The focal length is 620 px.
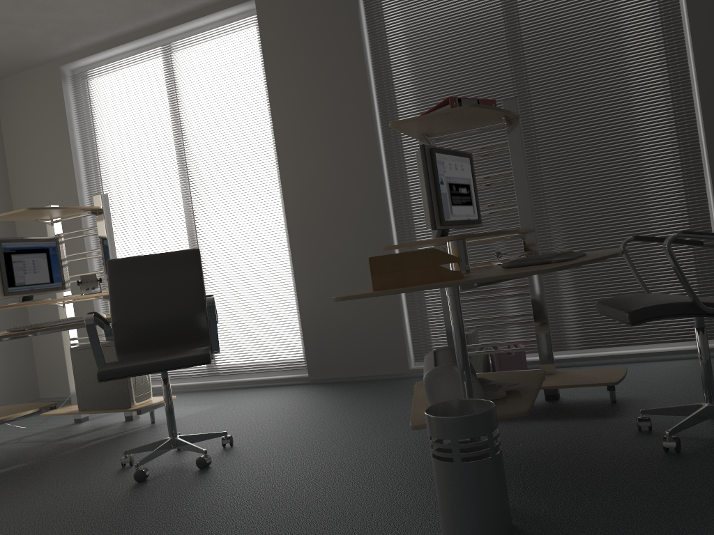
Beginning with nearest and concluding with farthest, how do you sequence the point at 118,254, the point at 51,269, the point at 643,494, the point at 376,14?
the point at 643,494 → the point at 51,269 → the point at 376,14 → the point at 118,254

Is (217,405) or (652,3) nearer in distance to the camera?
(652,3)

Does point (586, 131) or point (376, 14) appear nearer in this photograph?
point (586, 131)

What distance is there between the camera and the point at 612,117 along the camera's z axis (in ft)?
12.6

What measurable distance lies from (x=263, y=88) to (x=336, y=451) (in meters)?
2.99

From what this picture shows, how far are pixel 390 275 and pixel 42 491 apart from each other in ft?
6.59

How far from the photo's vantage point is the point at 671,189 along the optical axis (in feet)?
12.3

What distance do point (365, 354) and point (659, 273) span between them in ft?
6.61

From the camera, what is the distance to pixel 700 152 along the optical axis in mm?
3677

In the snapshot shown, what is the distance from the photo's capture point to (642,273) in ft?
12.5

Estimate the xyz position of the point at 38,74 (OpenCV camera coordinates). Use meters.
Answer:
(-2.84, -1.72, 5.51)

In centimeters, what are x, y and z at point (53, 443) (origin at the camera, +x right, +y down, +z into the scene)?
(-189, 110, 385)

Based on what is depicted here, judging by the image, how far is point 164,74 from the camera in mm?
5111

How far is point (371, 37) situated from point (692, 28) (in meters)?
2.03

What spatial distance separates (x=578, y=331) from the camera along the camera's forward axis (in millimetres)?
3986

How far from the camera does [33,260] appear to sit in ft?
13.0

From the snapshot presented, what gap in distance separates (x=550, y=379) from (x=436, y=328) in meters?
1.35

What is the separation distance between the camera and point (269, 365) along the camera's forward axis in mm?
4967

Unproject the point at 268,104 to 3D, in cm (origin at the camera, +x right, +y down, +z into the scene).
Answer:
(-69, -128, 484)

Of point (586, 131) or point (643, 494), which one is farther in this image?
point (586, 131)

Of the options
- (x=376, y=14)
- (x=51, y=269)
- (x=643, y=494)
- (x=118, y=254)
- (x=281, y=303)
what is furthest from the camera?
(x=118, y=254)

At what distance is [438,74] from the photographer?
13.9 ft

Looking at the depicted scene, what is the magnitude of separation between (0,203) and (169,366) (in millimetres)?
3870
